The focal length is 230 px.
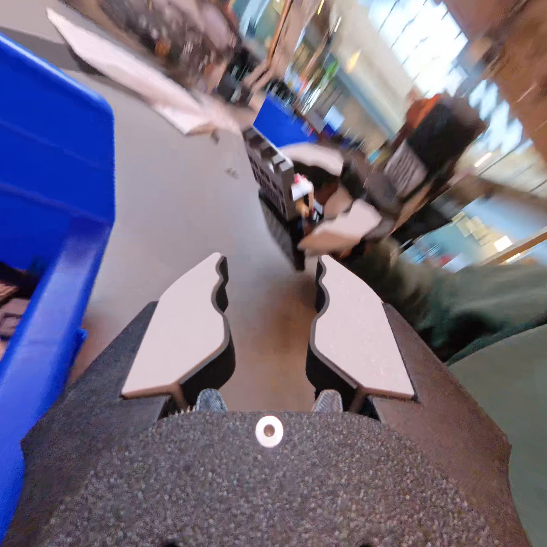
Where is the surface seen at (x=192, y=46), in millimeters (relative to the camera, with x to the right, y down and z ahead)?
(-158, -441, 444)

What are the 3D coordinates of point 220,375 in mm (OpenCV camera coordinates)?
(-16, 32, 72)

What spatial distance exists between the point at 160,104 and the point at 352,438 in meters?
0.454

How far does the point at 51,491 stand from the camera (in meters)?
0.043

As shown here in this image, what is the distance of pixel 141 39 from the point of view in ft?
1.347

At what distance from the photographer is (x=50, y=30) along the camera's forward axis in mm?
280

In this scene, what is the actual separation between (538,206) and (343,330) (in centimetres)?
655.2

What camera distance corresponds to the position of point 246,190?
0.388 meters

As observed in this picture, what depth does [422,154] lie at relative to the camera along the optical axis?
207 millimetres

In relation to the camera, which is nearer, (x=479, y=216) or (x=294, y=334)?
(x=294, y=334)

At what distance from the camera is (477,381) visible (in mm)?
255

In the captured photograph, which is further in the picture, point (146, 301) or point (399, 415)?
point (146, 301)

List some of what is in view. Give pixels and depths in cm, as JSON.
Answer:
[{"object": "blue bin", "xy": [53, 154], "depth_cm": 9.3}]

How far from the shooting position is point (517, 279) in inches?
12.49

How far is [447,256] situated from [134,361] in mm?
6262

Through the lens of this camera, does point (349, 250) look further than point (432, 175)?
Yes

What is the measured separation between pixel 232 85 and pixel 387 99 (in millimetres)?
5266

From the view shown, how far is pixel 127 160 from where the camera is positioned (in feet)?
0.768
